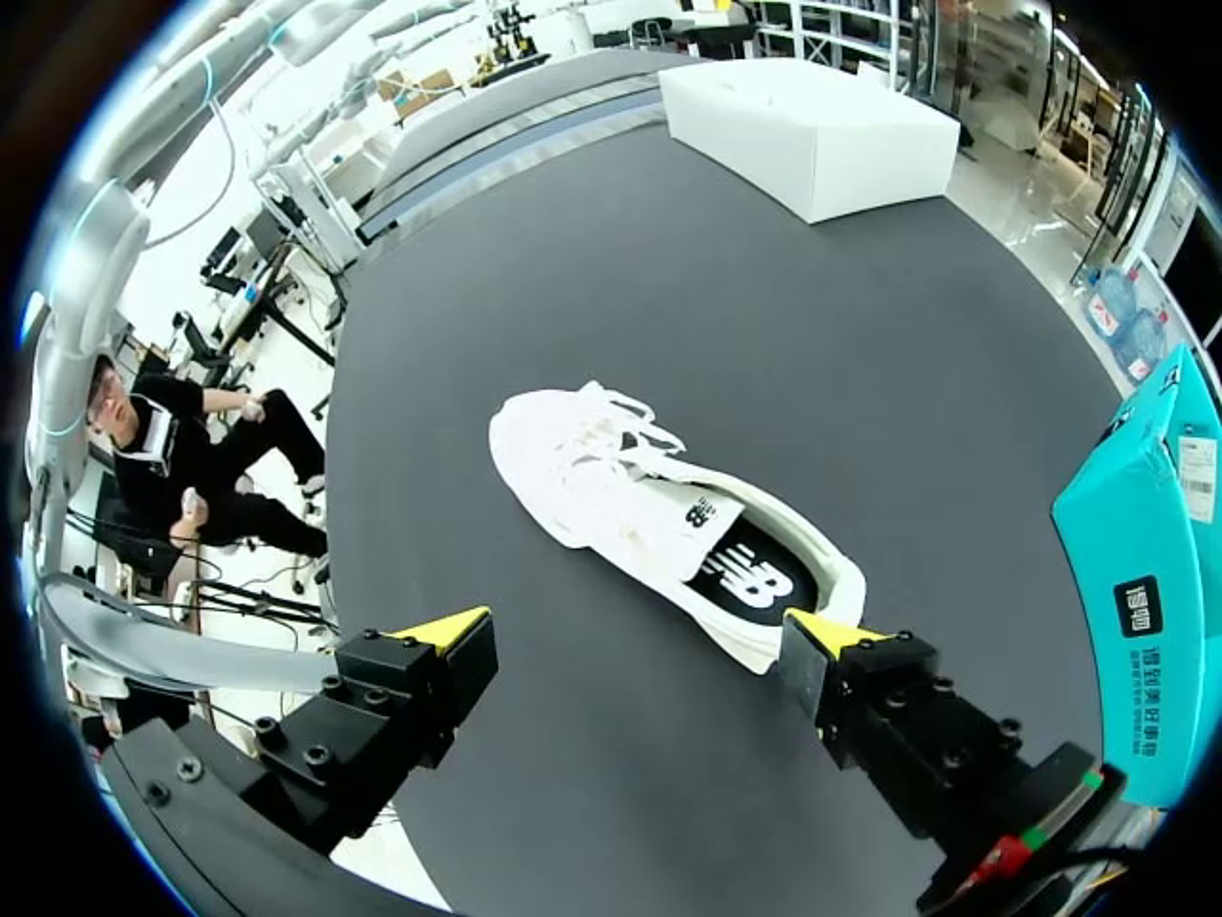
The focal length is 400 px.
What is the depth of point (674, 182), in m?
0.47
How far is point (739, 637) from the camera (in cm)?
18.3
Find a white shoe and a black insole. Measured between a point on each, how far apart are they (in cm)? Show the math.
White shoe: at (583, 457), depth ≈ 24.0 cm
Black insole: at (749, 577), depth ≈ 23.5 cm
Difference across the image ≈ 12.5 cm
Depth difference = 24.0 − 23.5 = 0.5 cm
Distance = √(difference across the image² + depth difference²) = √(12.5² + 0.5²) = 12.5 cm
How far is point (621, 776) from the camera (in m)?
0.23
